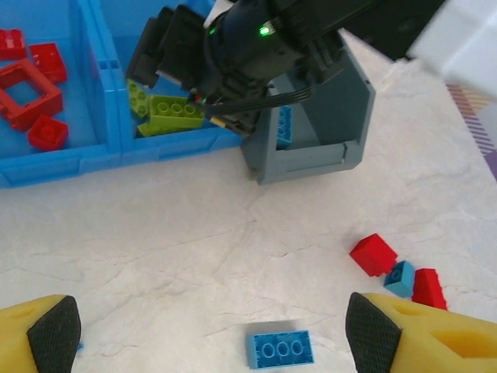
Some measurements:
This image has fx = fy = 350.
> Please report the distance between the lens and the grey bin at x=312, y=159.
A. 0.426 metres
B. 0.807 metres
A. 0.426 metres
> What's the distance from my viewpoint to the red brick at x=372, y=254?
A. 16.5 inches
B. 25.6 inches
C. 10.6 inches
A. 16.5 inches
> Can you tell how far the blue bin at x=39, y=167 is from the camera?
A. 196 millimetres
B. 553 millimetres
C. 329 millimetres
C. 329 millimetres
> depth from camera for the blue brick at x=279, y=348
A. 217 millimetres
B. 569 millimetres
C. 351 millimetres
C. 351 millimetres
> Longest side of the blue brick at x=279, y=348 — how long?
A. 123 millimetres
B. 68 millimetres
B. 68 millimetres
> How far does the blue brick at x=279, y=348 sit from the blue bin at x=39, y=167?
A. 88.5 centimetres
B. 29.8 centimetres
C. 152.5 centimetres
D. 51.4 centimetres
B. 29.8 centimetres
